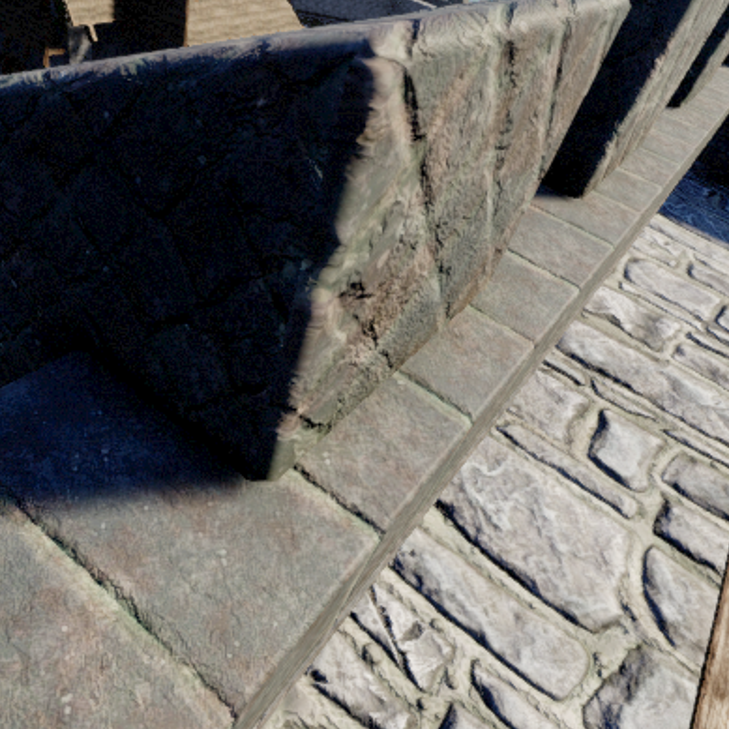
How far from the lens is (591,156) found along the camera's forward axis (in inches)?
122

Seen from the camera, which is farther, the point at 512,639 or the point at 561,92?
the point at 512,639

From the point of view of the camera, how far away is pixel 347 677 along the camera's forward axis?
2.15m

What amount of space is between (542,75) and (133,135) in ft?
3.00

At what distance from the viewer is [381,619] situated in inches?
92.6

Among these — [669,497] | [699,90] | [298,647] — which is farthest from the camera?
[699,90]

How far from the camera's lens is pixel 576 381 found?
12.7 feet

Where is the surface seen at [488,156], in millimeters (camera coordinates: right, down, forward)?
(271, -469, 1421)

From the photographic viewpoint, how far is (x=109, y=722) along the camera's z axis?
0.98 meters

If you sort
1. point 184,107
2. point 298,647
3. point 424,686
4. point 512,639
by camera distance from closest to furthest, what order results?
point 184,107 → point 298,647 → point 424,686 → point 512,639

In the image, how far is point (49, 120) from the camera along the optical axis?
120 centimetres

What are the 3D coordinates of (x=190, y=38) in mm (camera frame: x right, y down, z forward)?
(-6378, -11714, 21485)

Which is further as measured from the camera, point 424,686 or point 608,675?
point 608,675

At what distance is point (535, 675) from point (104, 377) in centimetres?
198

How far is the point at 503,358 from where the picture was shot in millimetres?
2063

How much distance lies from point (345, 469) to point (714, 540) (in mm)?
2514

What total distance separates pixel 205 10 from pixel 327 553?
2534 centimetres

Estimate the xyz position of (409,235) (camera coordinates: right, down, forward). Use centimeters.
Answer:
(9, -26, 126)

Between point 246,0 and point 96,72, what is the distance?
26.7 m

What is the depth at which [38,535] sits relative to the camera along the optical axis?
118 cm

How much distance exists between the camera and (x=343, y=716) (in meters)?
2.05

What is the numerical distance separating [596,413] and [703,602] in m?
1.15

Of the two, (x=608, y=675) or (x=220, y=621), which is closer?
(x=220, y=621)
